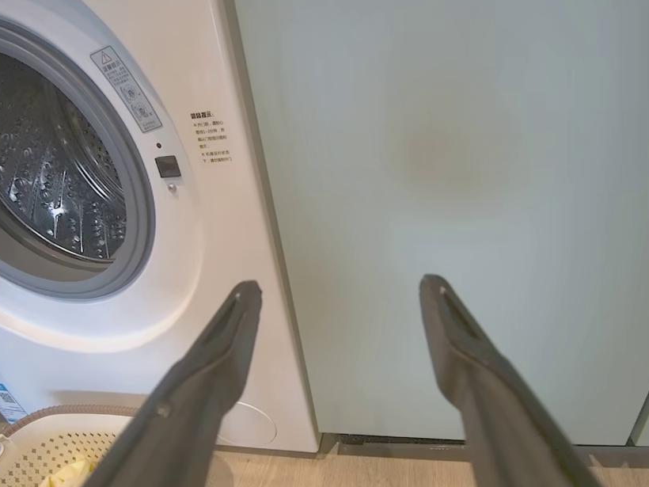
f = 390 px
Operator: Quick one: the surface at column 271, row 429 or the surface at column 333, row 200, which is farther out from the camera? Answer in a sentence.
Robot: Of the surface at column 333, row 200 and the surface at column 271, row 429, the more distant from the viewpoint is the surface at column 271, row 429.
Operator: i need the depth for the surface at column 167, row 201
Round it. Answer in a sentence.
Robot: The distance from the camera to the surface at column 167, row 201 is 0.43 m.
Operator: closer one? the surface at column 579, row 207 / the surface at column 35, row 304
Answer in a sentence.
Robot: The surface at column 579, row 207 and the surface at column 35, row 304 differ in depth, and the closer of them is the surface at column 579, row 207.
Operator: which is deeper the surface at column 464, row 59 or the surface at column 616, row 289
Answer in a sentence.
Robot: Of the surface at column 464, row 59 and the surface at column 616, row 289, the one sitting further away is the surface at column 616, row 289.
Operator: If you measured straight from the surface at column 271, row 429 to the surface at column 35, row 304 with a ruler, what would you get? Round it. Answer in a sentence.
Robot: Measured in 3D, the distance from the surface at column 271, row 429 to the surface at column 35, row 304 is 0.38 m.
